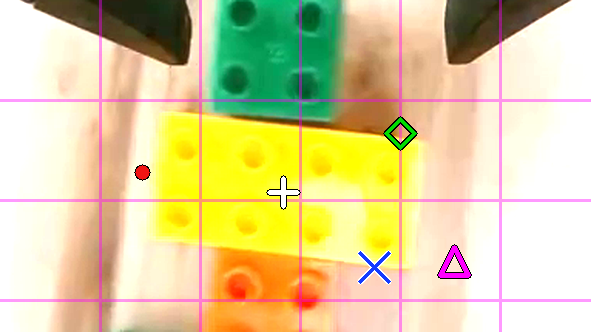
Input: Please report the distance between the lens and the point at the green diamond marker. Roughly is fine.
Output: approx. 14 cm
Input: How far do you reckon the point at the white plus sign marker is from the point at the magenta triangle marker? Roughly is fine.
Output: approx. 5 cm
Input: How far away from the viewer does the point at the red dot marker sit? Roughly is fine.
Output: approx. 15 cm
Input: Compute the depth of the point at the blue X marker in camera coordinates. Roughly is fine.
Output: approx. 14 cm
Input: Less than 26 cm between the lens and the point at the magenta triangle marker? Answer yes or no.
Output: yes
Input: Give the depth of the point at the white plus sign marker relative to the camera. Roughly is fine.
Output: approx. 12 cm
